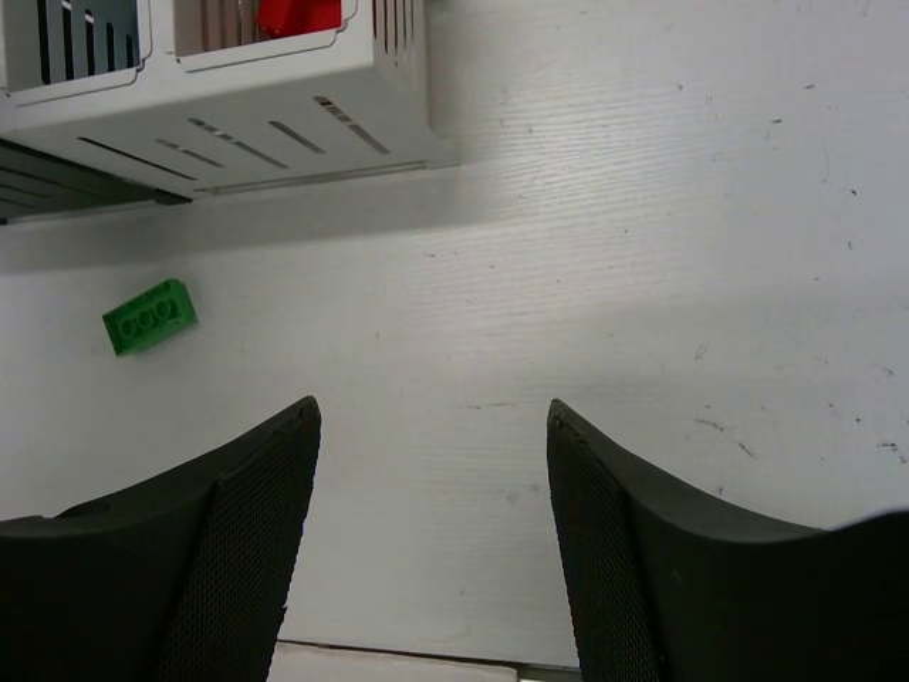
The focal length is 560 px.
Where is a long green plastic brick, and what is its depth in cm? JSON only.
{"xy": [159, 313], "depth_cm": 37.9}
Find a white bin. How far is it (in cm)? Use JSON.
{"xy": [219, 110], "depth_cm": 23.7}
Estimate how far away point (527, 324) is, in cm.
32.3
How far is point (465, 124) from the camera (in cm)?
32.7
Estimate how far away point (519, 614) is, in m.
0.331
